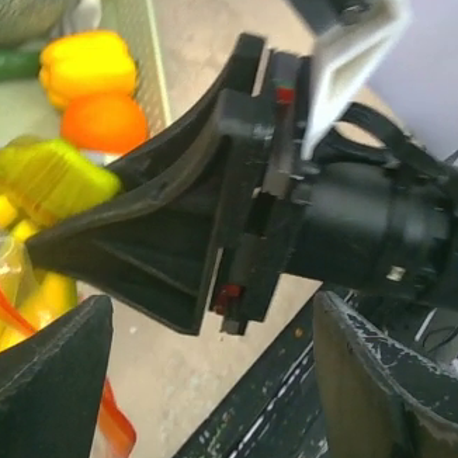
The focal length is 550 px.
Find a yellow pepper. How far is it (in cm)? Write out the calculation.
Location: (83, 65)
Edge pixels: (39, 77), (133, 59)
Span in pixels = sqrt((133 - 39)^2 + (77 - 59)^2) = 96 px
Physical span ≈ 8.9 cm
Depth = focal length * physical span / span in pixels = 550 * 8.9 / 96 = 51.0 cm
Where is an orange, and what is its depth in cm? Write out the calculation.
Location: (101, 122)
Edge pixels: (61, 123), (146, 123)
Span in pixels = 146 - 61 = 85 px
Physical span ≈ 7.5 cm
Depth = focal length * physical span / span in pixels = 550 * 7.5 / 85 = 48.5 cm
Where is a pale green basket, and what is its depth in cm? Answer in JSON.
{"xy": [7, 108], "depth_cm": 51.0}
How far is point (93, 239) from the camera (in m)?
0.213
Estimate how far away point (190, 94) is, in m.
0.635
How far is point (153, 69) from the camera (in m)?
0.521
